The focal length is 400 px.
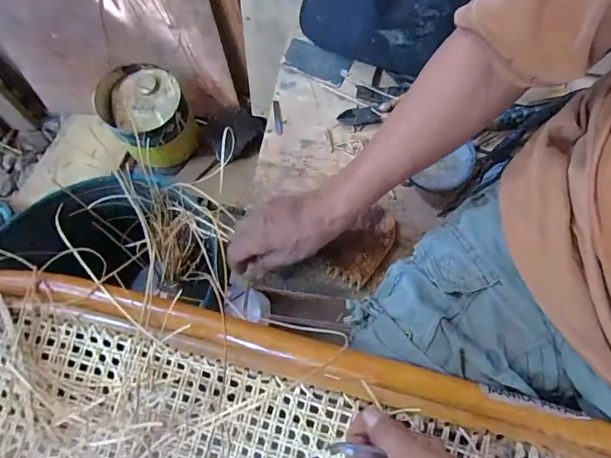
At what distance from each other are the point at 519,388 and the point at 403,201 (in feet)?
0.797

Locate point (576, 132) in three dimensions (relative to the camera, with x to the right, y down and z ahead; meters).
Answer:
(0.254, -0.090, 0.346)

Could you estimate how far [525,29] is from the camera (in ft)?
0.825

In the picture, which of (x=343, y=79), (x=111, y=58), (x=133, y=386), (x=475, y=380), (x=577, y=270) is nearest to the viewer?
(x=577, y=270)

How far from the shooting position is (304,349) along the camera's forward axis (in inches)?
14.66

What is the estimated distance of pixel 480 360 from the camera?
33.9cm

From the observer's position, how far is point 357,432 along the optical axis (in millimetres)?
334

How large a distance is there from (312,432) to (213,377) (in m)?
0.103

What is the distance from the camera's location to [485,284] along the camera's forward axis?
34.3cm

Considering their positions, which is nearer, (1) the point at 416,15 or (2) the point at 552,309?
(2) the point at 552,309

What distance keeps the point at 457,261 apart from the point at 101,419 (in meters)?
0.352

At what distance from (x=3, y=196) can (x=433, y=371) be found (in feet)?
3.962

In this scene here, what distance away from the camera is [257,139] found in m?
0.963

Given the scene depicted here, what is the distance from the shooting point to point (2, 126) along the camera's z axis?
115.1 centimetres

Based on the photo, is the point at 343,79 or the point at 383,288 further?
the point at 343,79

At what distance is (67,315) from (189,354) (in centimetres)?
12.7

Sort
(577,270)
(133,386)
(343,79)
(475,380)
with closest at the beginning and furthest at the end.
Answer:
(577,270)
(475,380)
(133,386)
(343,79)

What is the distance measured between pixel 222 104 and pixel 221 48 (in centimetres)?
12.9

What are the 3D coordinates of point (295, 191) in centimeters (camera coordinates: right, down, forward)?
(-1.0, -4.9, 51.7)

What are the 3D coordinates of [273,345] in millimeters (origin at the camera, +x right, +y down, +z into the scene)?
(-27, 106, 378)

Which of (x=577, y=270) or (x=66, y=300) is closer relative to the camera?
(x=577, y=270)

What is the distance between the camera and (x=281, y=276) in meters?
0.473

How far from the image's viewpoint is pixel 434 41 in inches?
18.93
